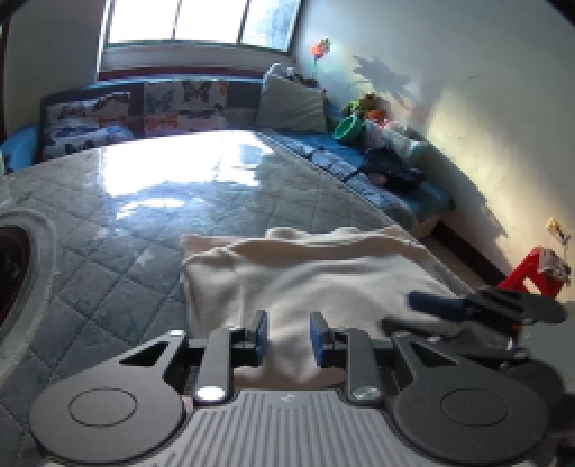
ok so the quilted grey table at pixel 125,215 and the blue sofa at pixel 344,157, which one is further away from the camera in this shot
the blue sofa
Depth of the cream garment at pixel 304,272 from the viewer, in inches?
9.5 in
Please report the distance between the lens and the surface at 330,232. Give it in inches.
13.3 in
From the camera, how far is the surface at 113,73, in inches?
53.9 in
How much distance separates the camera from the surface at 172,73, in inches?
67.5 in
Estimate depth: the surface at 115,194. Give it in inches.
12.3 in
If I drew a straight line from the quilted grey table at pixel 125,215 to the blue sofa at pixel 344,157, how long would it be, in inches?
62.3 in
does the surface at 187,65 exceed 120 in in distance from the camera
nope
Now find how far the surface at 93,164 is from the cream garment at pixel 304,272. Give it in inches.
16.9 in
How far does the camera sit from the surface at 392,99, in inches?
70.7 in
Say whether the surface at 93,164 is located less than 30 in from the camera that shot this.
yep
